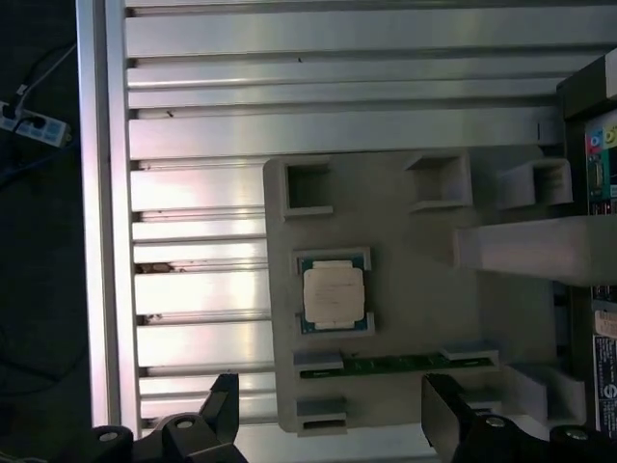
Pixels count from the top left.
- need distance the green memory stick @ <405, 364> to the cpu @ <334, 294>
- About 3 inches.
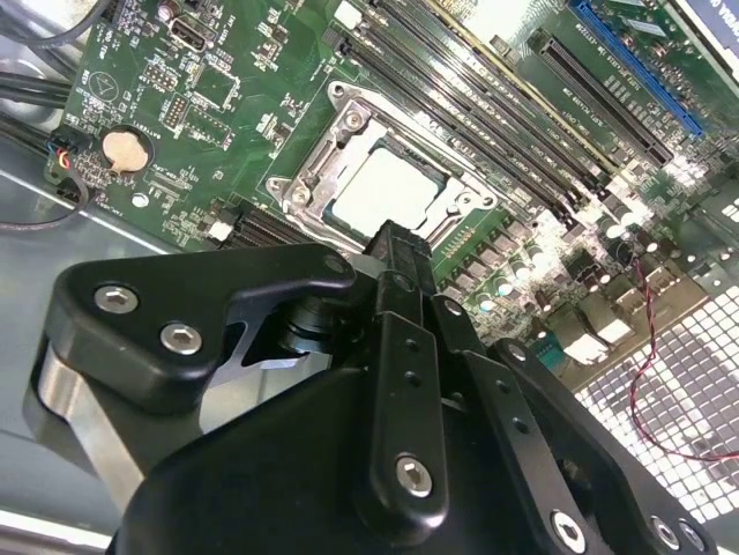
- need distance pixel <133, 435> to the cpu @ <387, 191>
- About 7 inches.
